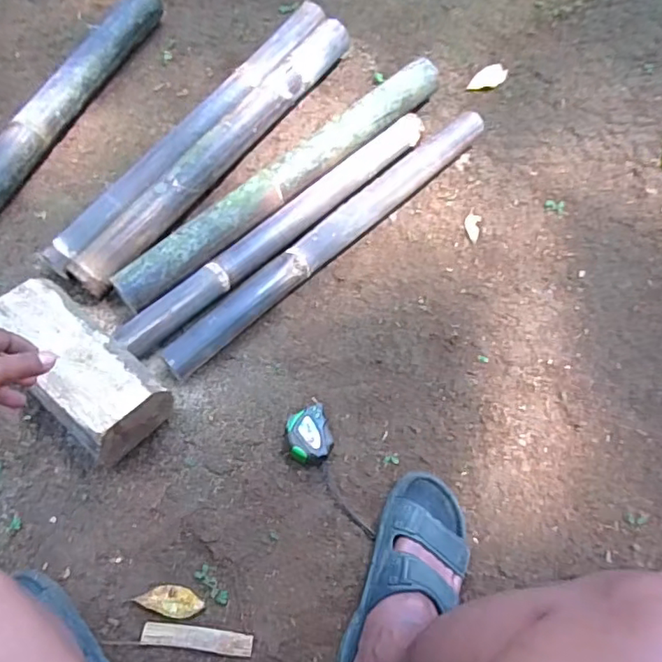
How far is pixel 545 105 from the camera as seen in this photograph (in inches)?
43.69

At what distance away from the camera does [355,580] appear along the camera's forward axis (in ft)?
2.375

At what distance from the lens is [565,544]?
2.549 feet

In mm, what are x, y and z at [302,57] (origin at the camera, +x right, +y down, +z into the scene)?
(-58, -507, 1050)

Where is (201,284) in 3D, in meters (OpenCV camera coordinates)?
(-0.208, -0.073, 0.865)

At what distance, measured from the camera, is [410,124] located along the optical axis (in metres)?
1.028

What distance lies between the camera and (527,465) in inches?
32.40

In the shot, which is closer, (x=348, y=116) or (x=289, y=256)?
(x=289, y=256)

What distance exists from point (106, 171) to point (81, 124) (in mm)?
130

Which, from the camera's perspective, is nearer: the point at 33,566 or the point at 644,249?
the point at 33,566

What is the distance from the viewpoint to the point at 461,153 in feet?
3.354

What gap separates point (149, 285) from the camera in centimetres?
84.9

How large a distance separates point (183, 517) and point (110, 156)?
686mm

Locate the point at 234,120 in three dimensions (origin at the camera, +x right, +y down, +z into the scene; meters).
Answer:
(-0.175, -0.371, 0.983)

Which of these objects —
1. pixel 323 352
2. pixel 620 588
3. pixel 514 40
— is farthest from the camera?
pixel 514 40

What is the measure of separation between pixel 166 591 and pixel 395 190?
2.358 ft

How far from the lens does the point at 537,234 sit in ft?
3.301

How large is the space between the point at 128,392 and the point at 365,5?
98.1cm

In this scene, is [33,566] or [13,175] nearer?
[33,566]

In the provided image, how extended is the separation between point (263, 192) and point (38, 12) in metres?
0.740

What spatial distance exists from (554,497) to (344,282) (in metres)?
0.459

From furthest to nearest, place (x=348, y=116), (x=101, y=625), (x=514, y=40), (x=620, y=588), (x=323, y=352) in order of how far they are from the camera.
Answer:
1. (x=514, y=40)
2. (x=348, y=116)
3. (x=323, y=352)
4. (x=101, y=625)
5. (x=620, y=588)

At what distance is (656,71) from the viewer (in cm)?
115.6
